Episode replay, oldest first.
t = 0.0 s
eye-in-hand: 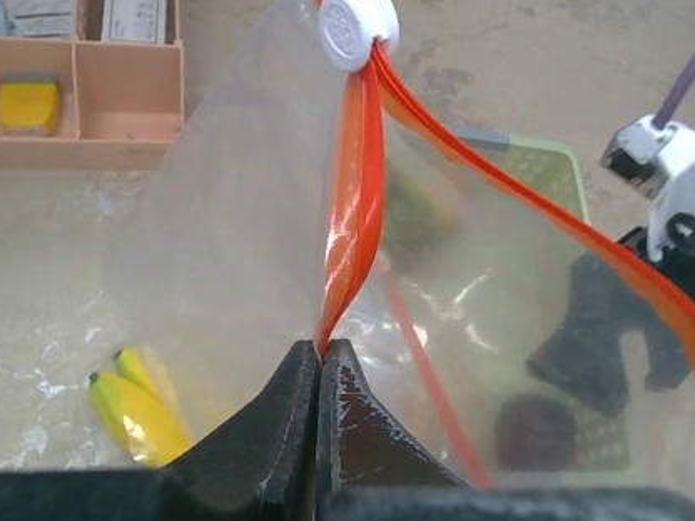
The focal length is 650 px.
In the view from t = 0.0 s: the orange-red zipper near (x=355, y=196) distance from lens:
5.0 inches
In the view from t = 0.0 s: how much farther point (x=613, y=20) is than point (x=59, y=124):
11.0 inches
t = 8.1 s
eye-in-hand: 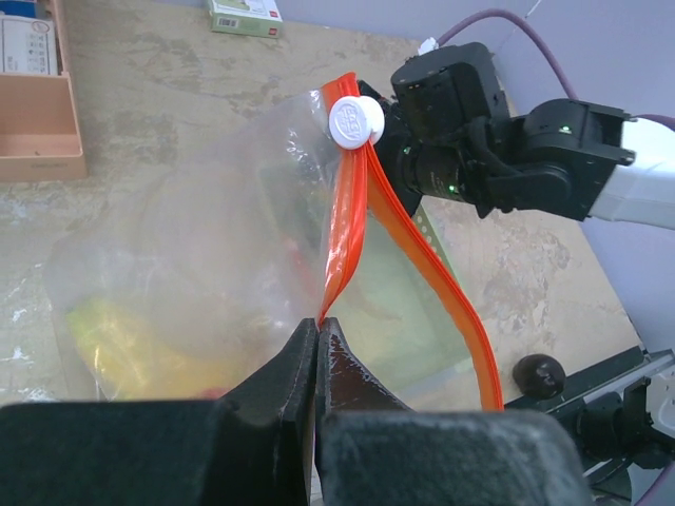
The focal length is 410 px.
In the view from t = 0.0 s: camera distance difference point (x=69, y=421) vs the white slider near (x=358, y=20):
13.7 inches
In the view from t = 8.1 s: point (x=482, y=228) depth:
27.1 inches
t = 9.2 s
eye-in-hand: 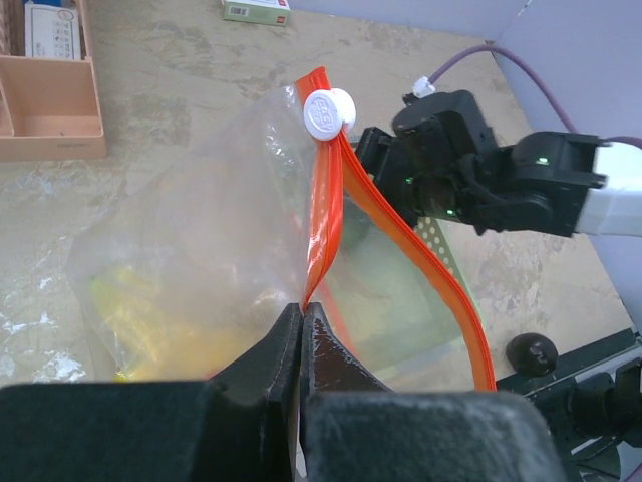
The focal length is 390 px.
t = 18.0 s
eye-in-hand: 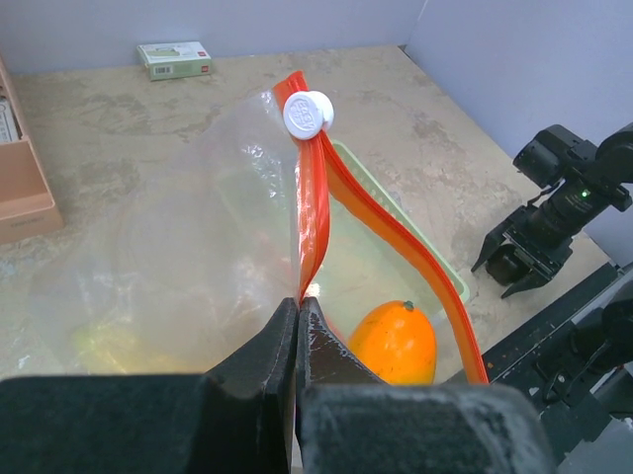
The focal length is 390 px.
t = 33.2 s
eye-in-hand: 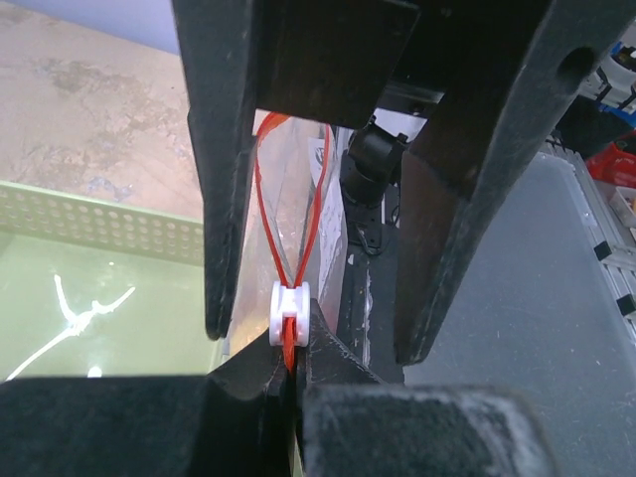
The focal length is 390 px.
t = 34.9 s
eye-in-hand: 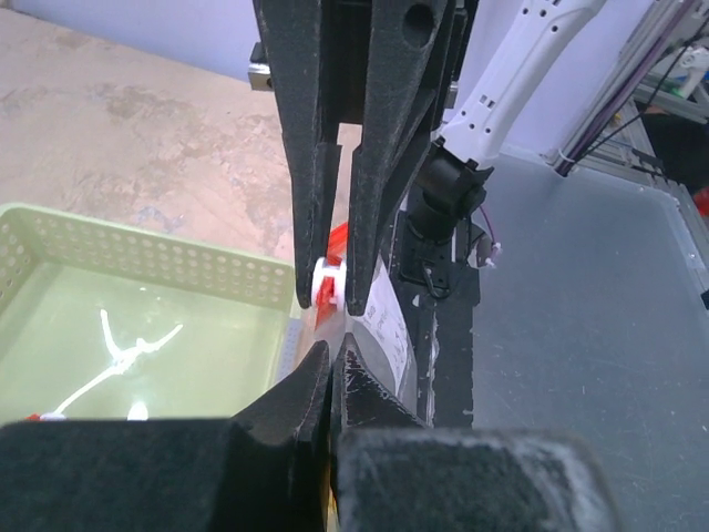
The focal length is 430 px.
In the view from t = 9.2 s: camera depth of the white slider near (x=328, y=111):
4.8 inches
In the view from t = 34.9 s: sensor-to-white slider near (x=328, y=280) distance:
4.9 inches
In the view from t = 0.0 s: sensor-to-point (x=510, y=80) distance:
28.4 inches
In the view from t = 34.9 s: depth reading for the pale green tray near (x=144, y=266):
17.7 inches
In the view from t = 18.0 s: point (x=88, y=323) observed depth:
15.7 inches
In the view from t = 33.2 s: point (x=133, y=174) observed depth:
20.8 inches
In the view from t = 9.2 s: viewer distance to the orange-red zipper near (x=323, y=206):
5.0 inches
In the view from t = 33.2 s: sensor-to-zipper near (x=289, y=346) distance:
3.8 inches
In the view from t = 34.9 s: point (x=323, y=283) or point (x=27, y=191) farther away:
point (x=27, y=191)
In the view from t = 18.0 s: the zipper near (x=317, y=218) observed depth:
5.0 inches
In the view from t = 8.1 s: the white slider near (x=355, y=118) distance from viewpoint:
4.8 inches
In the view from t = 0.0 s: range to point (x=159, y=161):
22.0 inches
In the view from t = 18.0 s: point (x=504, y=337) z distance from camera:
21.8 inches
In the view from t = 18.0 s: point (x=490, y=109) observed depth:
34.3 inches
